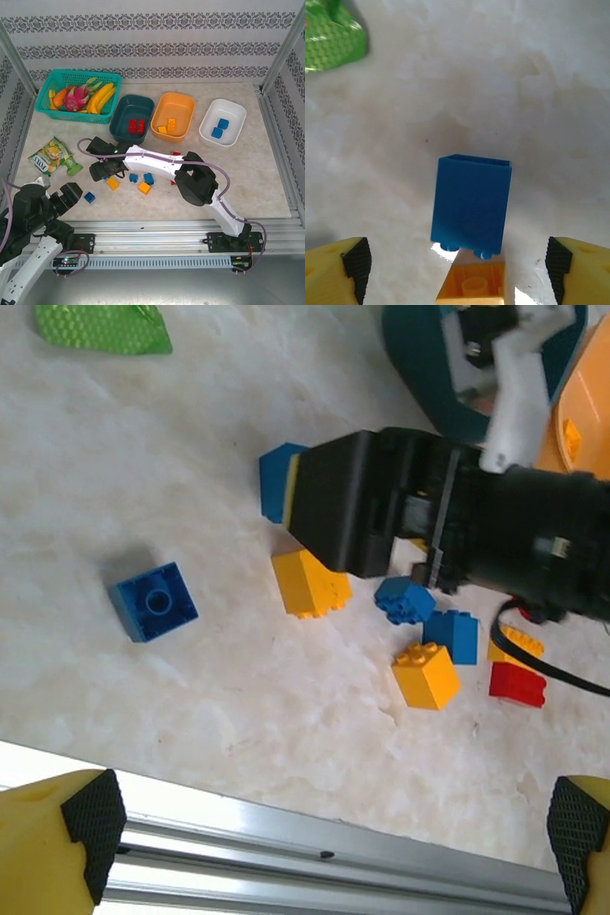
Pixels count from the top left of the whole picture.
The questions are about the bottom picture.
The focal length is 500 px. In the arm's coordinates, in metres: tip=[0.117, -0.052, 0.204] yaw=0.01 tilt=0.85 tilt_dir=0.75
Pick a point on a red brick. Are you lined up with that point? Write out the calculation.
Red brick: at (516, 684)
Going straight down, the gripper lands at: (75, 705)
Error right in the picture: about 0.369 m
Error up in the picture: about -0.002 m
Picture right, in the arm's axes = (cos(yaw), sin(yaw)) = (cos(0.01), sin(0.01)) = (1.000, 0.010)
Picture up, in the arm's axes = (-sin(yaw), cos(yaw)) = (-0.010, 1.000)
Move = error right * picture right + error up * picture up = 0.369 * (1.000, 0.010) + (-0.002) * (-0.010, 1.000) = (0.369, 0.002) m
Goal = tip + move = (0.117, -0.052) + (0.369, 0.002) = (0.486, -0.050) m
Distance to move = sqrt(0.369^2 + 0.002^2) = 0.369 m
Lined up (within 0.02 m)? 0.369 >= 0.02, so no
